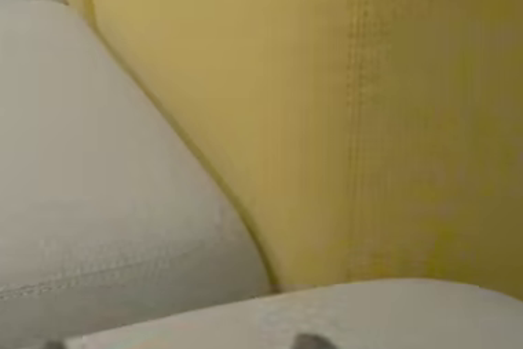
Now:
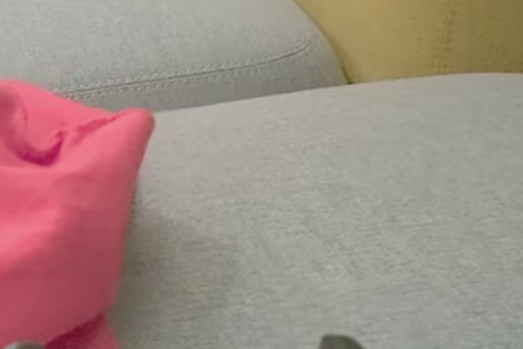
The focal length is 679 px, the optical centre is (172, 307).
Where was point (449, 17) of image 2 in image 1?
[350, 213]
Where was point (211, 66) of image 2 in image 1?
[118, 263]
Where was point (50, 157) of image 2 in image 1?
out of view
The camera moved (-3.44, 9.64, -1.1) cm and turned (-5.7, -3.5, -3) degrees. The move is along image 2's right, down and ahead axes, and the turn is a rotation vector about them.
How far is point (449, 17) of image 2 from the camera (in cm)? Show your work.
Match in image 1: (350, 213)
Lens distortion: small
Corrected for the turn = (350, 213) rotated by (5.7, 3.5, 3) degrees = (406, 152)
Shift in y = 152 − 17 = 135 px
Pixels from centre = 152 − 307 = -155 px
Depth = (focal length × move down − pixels from centre × move ahead) ÷ shift = (679 × 9.64 − (-155) × (-1.1)) ÷ 135 = (6545.56 − 170.5) ÷ 135 = 6375.06 ÷ 135 = 47.2 cm
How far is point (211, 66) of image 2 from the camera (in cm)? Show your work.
Match in image 1: (118, 263)
Lens distortion: small
Corrected for the turn = (118, 263) rotated by (5.7, 3.5, 3) degrees = (163, 193)
Shift in y = 193 − 66 = 127 px
Pixels from centre = 193 − 307 = -114 px
Depth = (focal length × move down − pixels from centre × move ahead) ÷ shift = (679 × 9.64 − (-114) × (-1.1)) ÷ 127 = (6545.56 − 125.4) ÷ 127 = 6420.16 ÷ 127 = 50.6 cm
